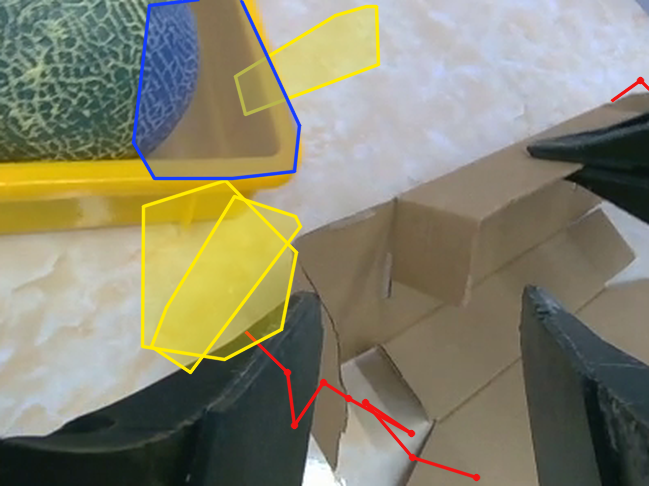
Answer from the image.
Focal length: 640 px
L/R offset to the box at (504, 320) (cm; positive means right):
+5.2
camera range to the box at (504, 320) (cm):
38.6
